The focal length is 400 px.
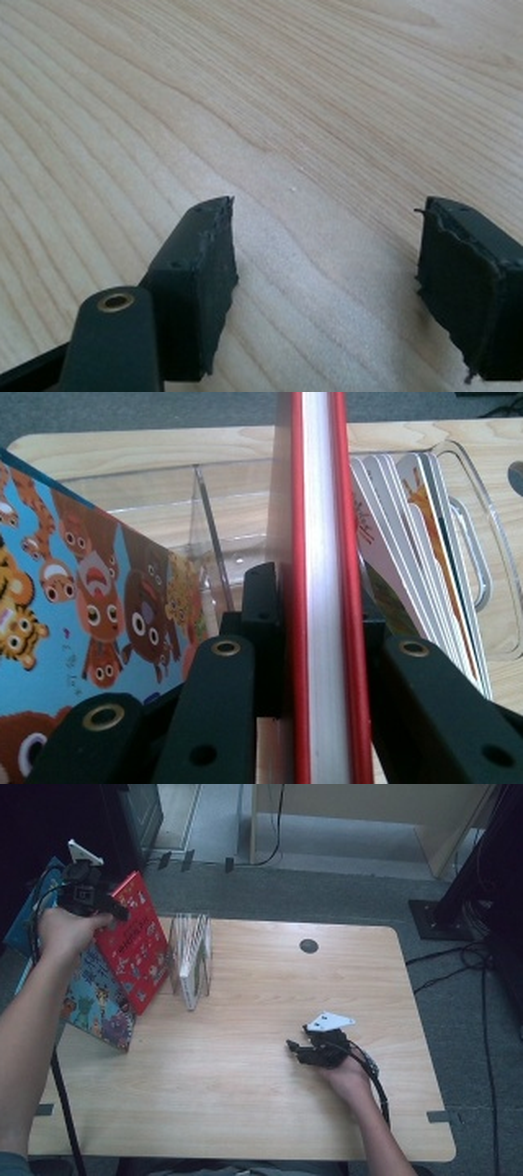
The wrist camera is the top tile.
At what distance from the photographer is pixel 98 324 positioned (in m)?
0.061

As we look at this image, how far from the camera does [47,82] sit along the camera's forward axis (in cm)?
15.7

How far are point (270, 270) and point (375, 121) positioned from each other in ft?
0.212

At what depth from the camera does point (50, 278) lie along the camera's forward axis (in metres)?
0.114

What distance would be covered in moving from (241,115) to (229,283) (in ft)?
0.208

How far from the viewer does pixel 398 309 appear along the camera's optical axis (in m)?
0.101

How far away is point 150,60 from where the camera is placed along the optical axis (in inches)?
6.30

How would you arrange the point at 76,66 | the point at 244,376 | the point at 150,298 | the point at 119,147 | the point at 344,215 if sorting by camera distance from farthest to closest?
1. the point at 76,66
2. the point at 119,147
3. the point at 344,215
4. the point at 244,376
5. the point at 150,298

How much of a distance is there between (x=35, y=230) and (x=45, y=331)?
0.104 feet

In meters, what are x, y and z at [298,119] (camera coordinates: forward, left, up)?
(0.139, -0.013, 0.026)

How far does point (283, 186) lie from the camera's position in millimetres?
125

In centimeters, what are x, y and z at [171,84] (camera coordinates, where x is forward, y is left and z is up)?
(15.2, 3.3, 4.1)

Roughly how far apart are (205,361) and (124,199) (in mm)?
70

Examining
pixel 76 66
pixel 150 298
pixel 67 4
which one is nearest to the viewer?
pixel 150 298

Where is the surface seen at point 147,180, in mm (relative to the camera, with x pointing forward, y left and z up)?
(129, 36, 5)

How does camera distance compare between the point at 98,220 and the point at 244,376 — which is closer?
the point at 244,376

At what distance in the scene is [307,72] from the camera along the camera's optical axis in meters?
0.151

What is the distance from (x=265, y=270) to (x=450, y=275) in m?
0.050

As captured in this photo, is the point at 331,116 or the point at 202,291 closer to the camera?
the point at 202,291

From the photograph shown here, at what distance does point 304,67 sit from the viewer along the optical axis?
0.500ft

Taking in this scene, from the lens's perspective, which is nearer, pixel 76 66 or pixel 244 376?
pixel 244 376

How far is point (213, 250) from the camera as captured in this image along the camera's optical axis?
0.077 meters
